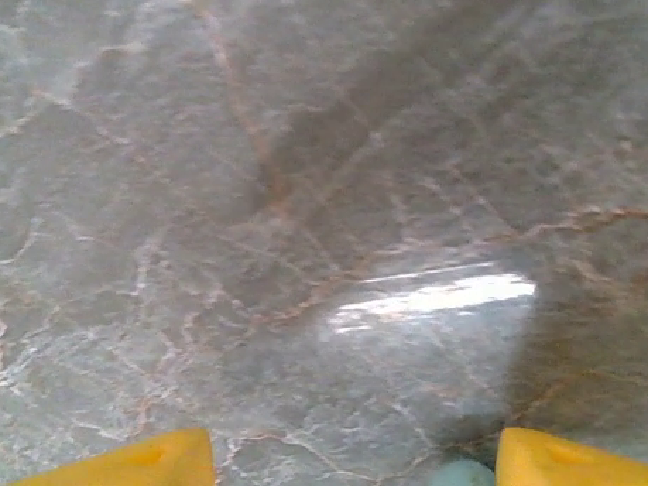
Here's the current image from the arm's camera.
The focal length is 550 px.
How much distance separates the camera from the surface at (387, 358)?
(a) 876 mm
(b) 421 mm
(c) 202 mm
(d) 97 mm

d

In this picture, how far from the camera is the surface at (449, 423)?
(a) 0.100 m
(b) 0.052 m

a

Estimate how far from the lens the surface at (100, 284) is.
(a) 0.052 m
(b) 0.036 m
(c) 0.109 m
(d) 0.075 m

c

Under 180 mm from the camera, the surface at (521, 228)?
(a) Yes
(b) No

a

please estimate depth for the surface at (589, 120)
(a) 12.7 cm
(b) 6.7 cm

b

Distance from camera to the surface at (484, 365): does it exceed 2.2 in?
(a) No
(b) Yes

b

